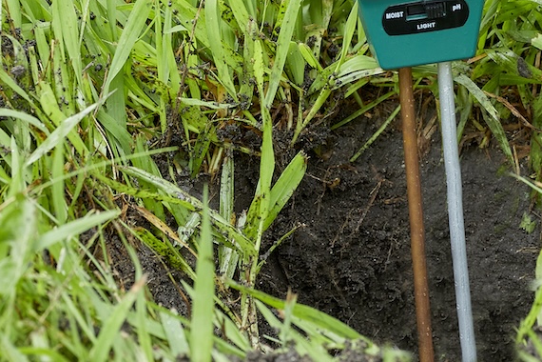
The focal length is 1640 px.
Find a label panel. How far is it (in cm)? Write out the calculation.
Pixel: (424, 16)
Edge pixels: (382, 22), (468, 10)
Apparent size = sqrt((468 - 382)**2 + (22 - 10)**2) = 87 px
Actual size ~ 3.3 cm
Depth = focal length * actual size / apparent size = 1640 * 3.3 / 87 = 62.2 cm
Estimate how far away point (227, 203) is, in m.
0.660
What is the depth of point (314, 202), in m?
0.693
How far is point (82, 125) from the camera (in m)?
0.642
